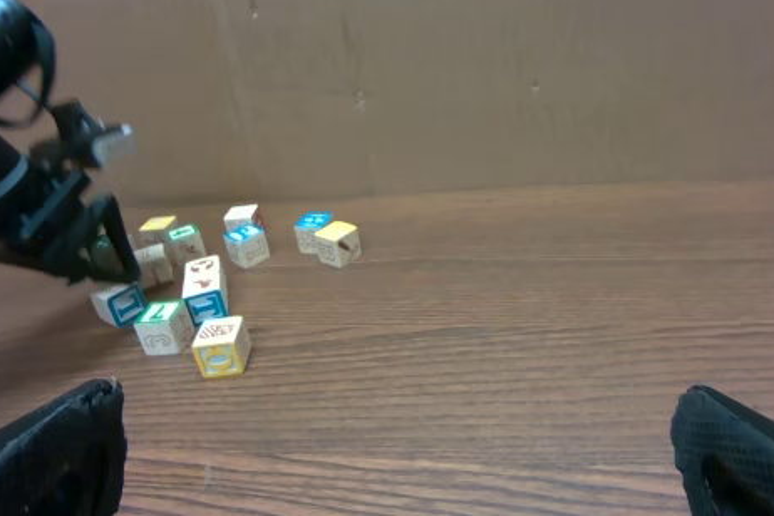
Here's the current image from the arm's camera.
### The arm must reach the cube seen at [339, 237], starting from the lettered block seen at [119, 300]; which direction across the image is that, right or left?
right

### If we want the lettered block seen at [119, 300] and the cube seen at [339, 237] less likely to touch, which way should the lettered block seen at [119, 300] be nudged sideways in the picture, left or right?
left

